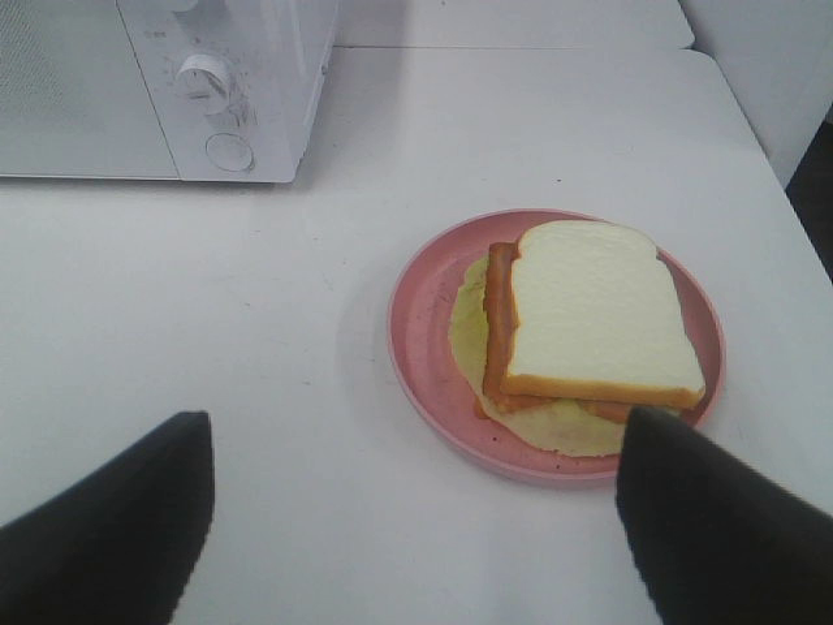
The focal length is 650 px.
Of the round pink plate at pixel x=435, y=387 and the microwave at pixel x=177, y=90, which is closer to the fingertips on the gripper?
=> round pink plate
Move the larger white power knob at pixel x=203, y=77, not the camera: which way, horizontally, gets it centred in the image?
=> right
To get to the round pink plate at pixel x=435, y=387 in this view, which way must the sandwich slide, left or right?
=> left
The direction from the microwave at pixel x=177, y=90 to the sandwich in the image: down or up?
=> down
